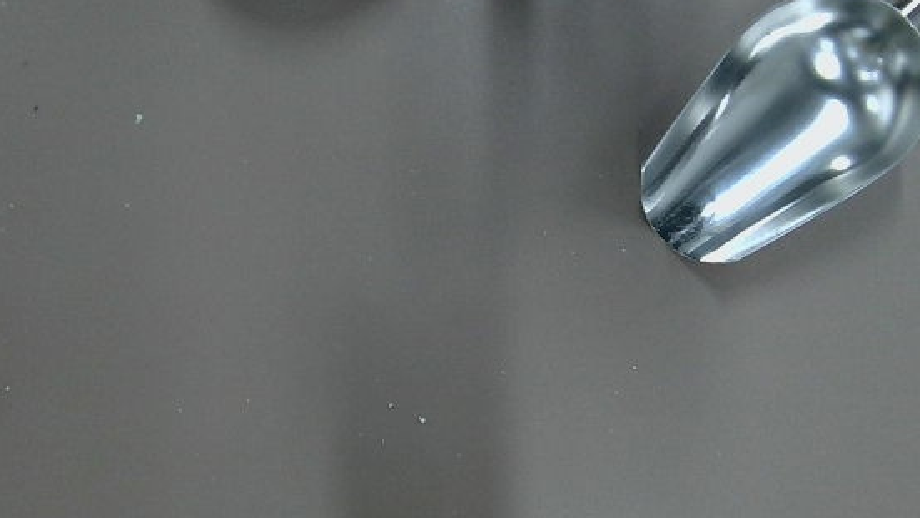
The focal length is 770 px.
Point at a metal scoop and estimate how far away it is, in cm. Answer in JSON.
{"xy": [792, 131], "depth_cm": 38.8}
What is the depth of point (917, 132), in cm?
36.9
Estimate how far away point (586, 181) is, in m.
0.427
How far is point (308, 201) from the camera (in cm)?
44.6
